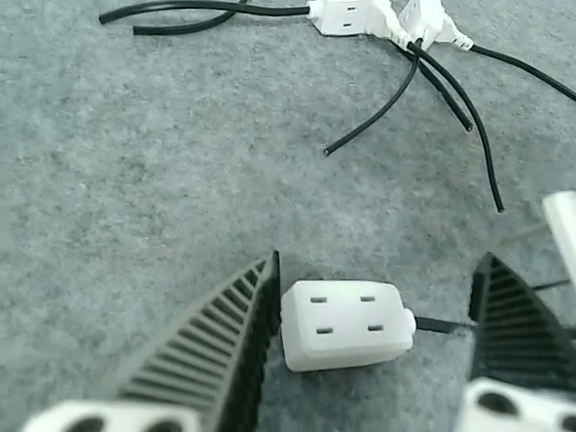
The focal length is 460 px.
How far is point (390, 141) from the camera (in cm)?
27.2
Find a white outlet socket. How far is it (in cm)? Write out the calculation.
Location: (346, 324)
Edges: (348, 281), (348, 366)
Size in pixels = 366 − 281 = 85 px
Real size ≈ 3.2 cm
Distance = focal length × real size ÷ size in pixels = 460 × 3.2 ÷ 85 = 17.3 cm
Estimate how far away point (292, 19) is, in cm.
31.2
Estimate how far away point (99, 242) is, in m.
0.18
